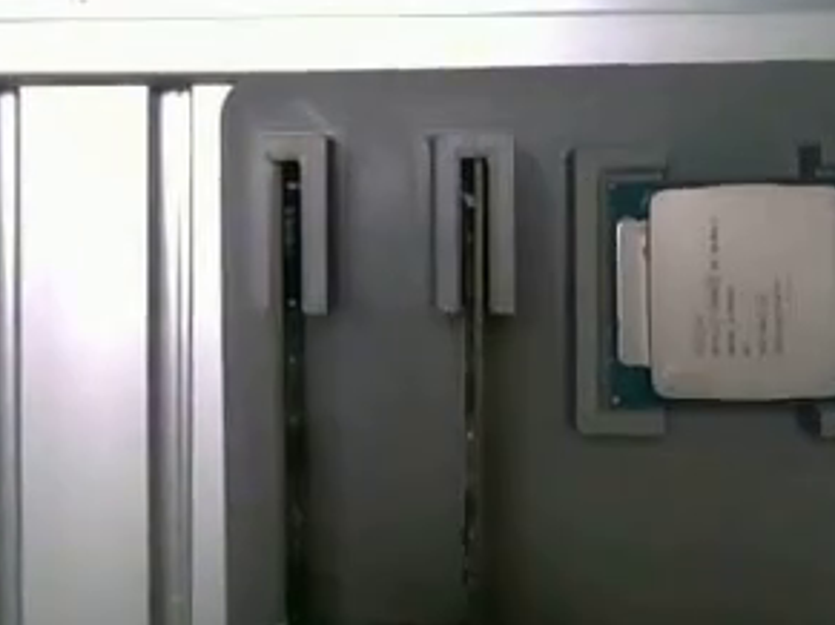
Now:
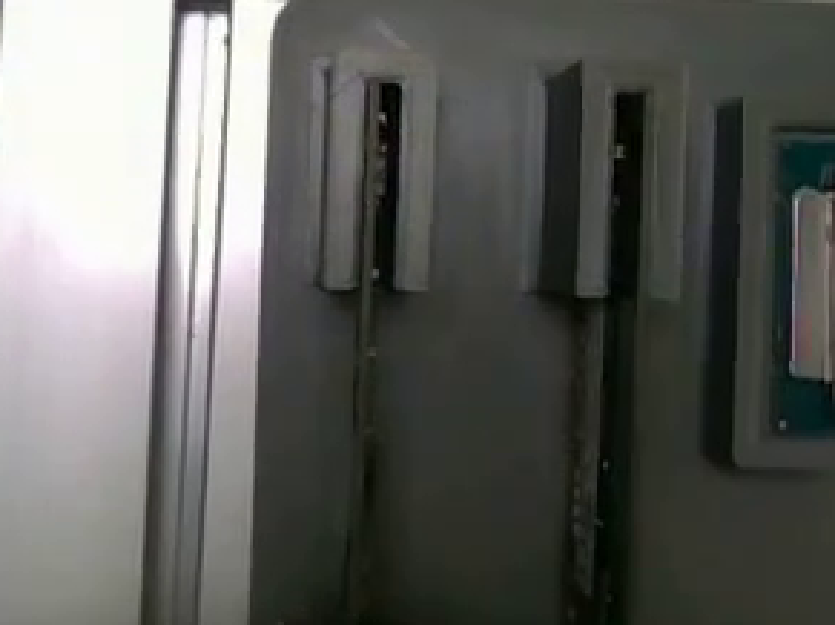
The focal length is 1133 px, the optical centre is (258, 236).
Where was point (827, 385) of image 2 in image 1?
[646, 370]
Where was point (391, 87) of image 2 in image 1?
[292, 163]
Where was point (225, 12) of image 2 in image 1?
[188, 95]
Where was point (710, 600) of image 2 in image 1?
[575, 536]
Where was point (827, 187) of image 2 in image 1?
[643, 216]
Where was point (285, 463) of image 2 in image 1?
[243, 440]
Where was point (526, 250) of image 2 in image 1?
[419, 272]
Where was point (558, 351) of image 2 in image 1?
[447, 348]
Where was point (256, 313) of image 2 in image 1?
[219, 335]
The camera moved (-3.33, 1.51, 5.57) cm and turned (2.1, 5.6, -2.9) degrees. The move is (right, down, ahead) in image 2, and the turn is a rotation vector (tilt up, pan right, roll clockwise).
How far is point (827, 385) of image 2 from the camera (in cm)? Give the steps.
Match in image 1: (646, 370)
Lens distortion: small
With the camera's turn undone = (646, 370) rotated by (-2.1, -5.6, 2.9) degrees = (520, 424)
Disparity in x = 520 - 827 = -307 px
Pixels from centre = 520 - 258 = 262 px
Depth = (focal length * move right - pixels from centre * move ahead) / disparity = (1133 * (-3.33) - 262 * 5.57) / (-307) = (-3772.89 - 1459.34) / (-307) = -5232.23 / (-307) = 17.0 cm
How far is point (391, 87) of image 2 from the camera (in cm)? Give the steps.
Match in image 1: (292, 163)
Lens distortion: small
With the camera's turn undone = (292, 163) rotated by (-2.1, -5.6, 2.9) degrees = (184, 204)
Disparity in x = 184 - 391 = -207 px
Pixels from centre = 184 - 258 = -74 px
Depth = (focal length * move right - pixels from centre * move ahead) / disparity = (1133 * (-3.33) - (-74) * 5.57) / (-207) = (-3772.89 - (-412.18)) / (-207) = -3360.71 / (-207) = 16.2 cm
